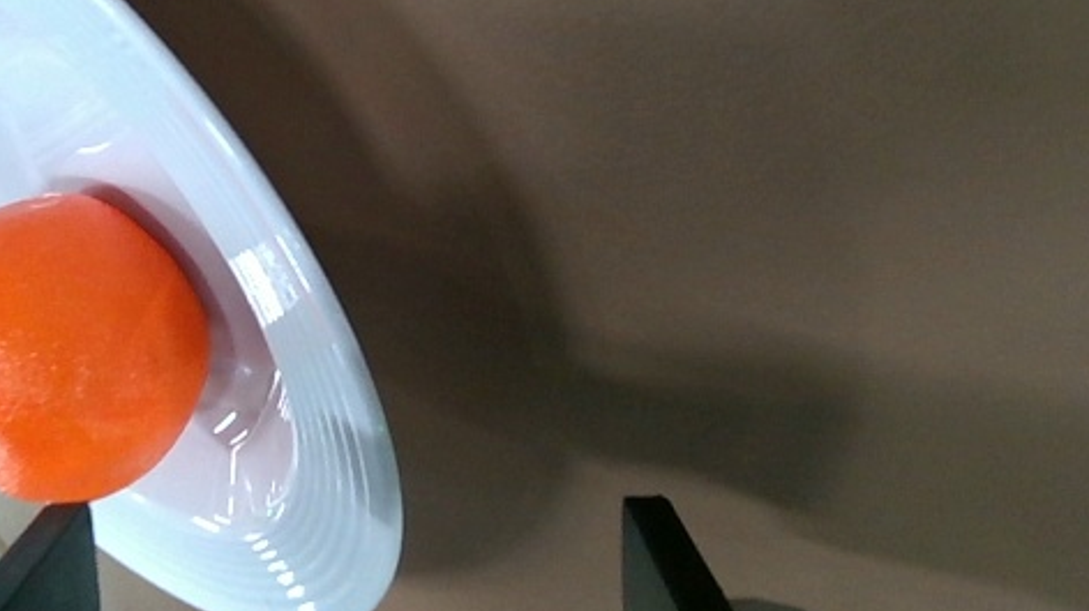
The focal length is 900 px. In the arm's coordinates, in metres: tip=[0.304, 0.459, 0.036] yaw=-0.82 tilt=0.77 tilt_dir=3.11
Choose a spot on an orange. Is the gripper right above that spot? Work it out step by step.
Orange: pixel (51, 349)
Going straight down, the gripper lands at: (376, 494)
Gap right in the image ≈ -0.076 m
Gap up in the image ≈ 0.005 m
Image right, in the arm's axes = (cos(yaw), sin(yaw)) = (cos(-0.82), sin(-0.82)) = (0.682, -0.731)
Image up, in the arm's axes = (-sin(yaw), cos(yaw)) = (0.731, 0.682)
Move = gap right · image right + gap up · image up = -0.076 · (0.682, -0.731) + 0.005 · (0.731, 0.682) = (-0.048, 0.059) m
New position = tip + move = (0.304, 0.459) + (-0.048, 0.059) = (0.256, 0.518) m
Distance to move = √((-0.048)² + 0.059²) = 0.076 m
Lined up (within 0.02 m)? 0.076 ≥ 0.02, so no
